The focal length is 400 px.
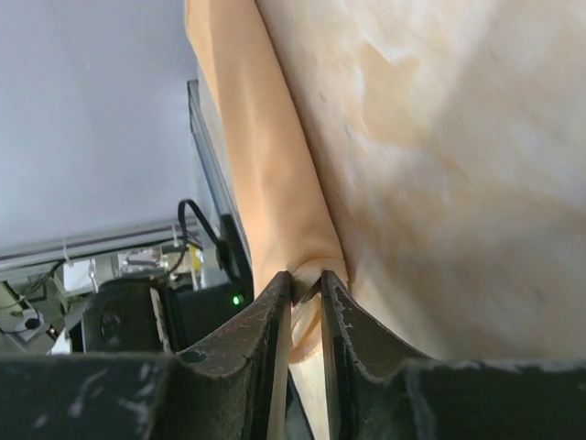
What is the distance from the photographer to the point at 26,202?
0.59 meters

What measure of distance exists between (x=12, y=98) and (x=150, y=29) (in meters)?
0.18

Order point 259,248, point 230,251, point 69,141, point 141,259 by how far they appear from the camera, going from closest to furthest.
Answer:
point 259,248
point 230,251
point 69,141
point 141,259

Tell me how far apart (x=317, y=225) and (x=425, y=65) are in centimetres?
7.9

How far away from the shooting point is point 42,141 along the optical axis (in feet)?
1.72

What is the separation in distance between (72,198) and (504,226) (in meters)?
0.65

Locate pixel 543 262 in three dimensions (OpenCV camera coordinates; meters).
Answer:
(0.050, 0.009, 0.076)

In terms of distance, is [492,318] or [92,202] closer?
[492,318]

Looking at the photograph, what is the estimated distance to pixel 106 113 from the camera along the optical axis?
0.52 metres

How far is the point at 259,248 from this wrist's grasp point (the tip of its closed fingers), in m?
0.05

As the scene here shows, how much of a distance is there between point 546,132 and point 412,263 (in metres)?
0.06

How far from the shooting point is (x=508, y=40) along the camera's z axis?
7.4 cm

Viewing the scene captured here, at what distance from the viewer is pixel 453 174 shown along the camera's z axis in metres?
0.10

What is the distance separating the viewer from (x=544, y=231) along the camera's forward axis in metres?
0.07

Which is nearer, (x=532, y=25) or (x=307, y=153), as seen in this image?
(x=532, y=25)

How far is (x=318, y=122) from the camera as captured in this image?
16.8cm

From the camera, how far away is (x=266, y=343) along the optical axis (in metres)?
0.09

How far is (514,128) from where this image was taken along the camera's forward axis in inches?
3.02

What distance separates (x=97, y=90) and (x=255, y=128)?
401mm

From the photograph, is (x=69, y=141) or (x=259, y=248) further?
(x=69, y=141)

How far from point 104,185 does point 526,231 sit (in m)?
0.63

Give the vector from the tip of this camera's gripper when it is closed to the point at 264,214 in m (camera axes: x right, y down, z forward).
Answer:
(-0.018, -0.024, 0.036)

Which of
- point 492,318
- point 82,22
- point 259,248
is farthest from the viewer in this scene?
point 82,22

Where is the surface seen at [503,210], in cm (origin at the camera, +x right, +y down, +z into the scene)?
(4.6, -0.2, 8.3)

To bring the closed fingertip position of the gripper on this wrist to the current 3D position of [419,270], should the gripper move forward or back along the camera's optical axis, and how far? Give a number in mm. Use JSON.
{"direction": "back", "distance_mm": 32}

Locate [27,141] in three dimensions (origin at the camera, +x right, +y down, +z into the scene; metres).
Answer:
(-0.334, -0.099, 0.517)

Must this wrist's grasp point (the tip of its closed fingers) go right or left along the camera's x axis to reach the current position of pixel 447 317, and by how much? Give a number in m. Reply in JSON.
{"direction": "right", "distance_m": 0.038}
